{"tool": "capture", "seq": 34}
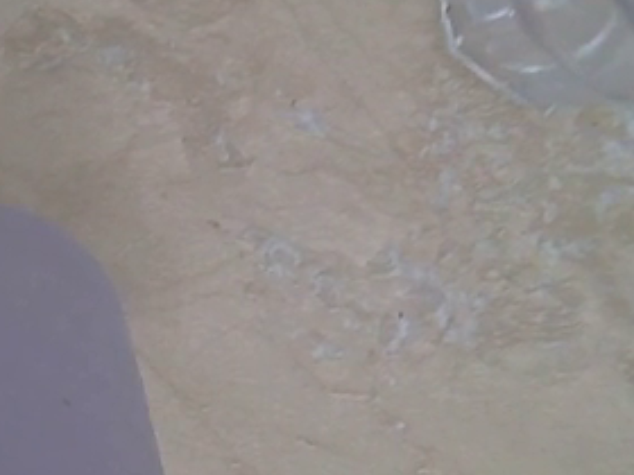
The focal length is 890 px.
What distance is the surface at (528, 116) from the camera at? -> ~260 millimeters
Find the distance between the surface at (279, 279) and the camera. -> ~244 millimeters
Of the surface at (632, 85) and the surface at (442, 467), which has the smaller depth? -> The surface at (632, 85)
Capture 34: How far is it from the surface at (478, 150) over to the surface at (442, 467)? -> ~90 millimeters
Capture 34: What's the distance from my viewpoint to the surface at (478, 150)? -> ~257 millimeters
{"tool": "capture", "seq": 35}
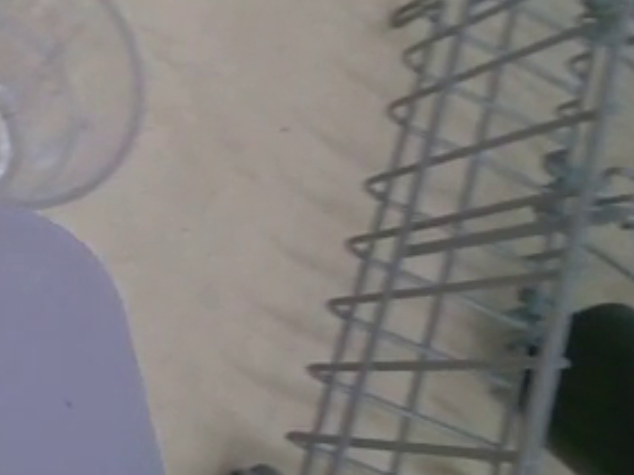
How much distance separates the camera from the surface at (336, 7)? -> ~455 millimeters
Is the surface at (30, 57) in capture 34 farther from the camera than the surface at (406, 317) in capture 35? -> No
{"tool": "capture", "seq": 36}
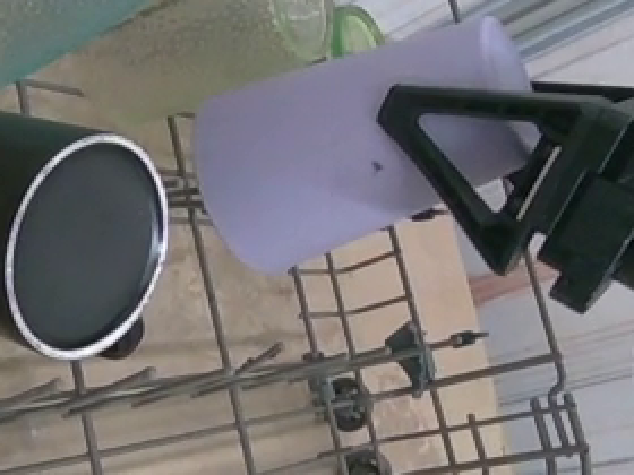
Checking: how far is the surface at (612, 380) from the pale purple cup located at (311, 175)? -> ~595 millimeters
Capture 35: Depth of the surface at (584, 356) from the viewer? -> ~417 millimeters
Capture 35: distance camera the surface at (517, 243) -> ~500 millimeters
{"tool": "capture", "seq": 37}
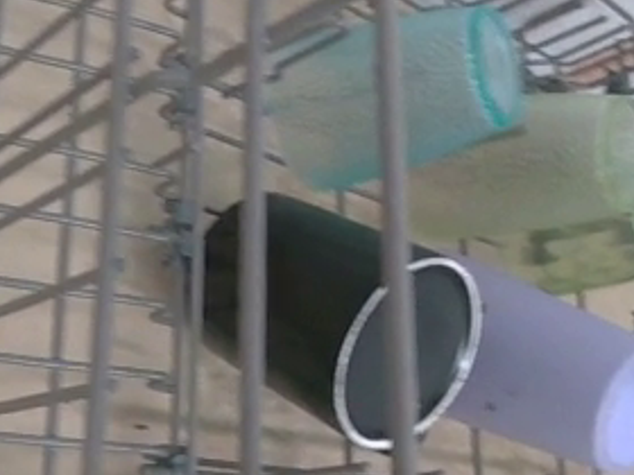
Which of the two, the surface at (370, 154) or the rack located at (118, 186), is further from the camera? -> The surface at (370, 154)
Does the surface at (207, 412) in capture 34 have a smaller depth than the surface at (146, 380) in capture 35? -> Yes
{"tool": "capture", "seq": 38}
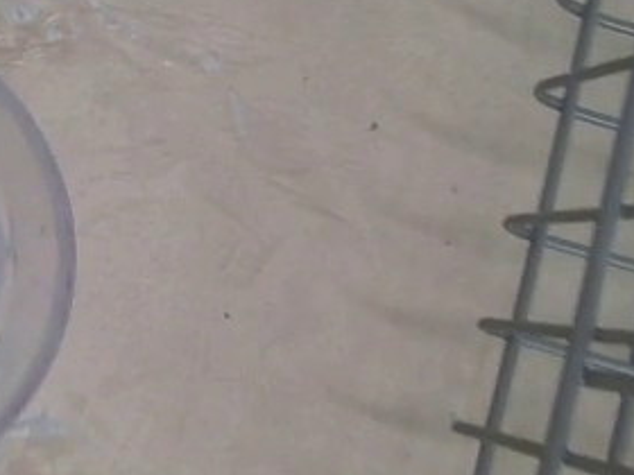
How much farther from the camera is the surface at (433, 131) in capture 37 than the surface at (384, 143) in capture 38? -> 116 millimeters
